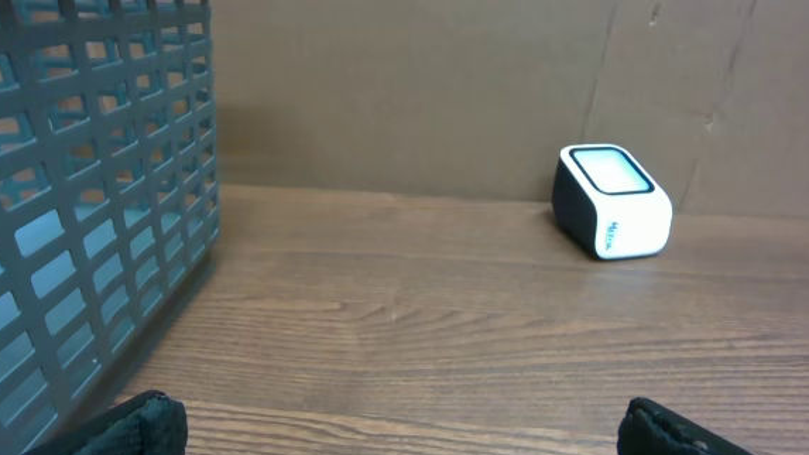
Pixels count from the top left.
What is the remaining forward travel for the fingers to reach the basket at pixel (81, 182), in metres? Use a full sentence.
The gripper's remaining advance to be level with the basket at pixel (81, 182) is 0.153 metres.
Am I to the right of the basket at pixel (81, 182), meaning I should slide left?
Yep.
